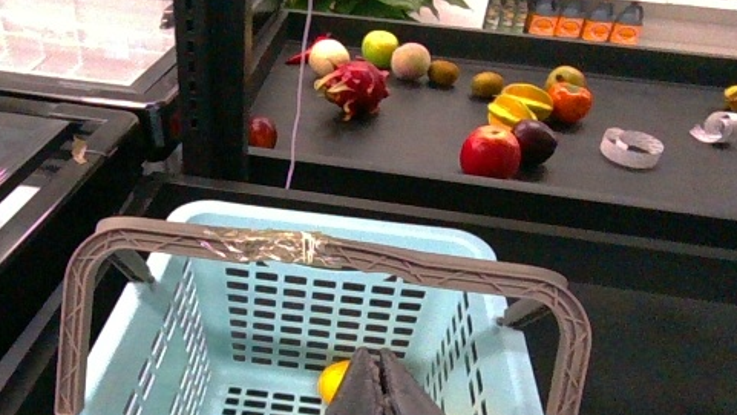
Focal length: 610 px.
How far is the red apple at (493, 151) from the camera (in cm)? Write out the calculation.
Actual size ≈ 9.4 cm
Edge pixels: (462, 147), (520, 155)
Apparent size = √((520 − 462)² + (155 − 147)²) = 59 px
Distance = focal length × actual size ÷ apparent size = 610 × 9.4 ÷ 59 = 97.2 cm
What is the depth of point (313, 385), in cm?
64.6
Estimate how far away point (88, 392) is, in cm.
37.2
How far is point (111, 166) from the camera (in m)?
0.757
